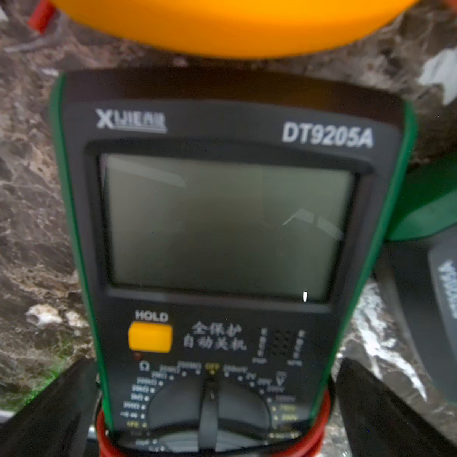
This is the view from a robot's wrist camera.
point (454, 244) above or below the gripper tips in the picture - above
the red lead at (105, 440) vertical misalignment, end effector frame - down 2.1 centimetres
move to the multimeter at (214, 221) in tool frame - left 0.0 centimetres, up 6.0 centimetres, back 0.4 centimetres
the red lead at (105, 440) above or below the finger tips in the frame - below
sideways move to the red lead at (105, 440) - left 4.1 centimetres
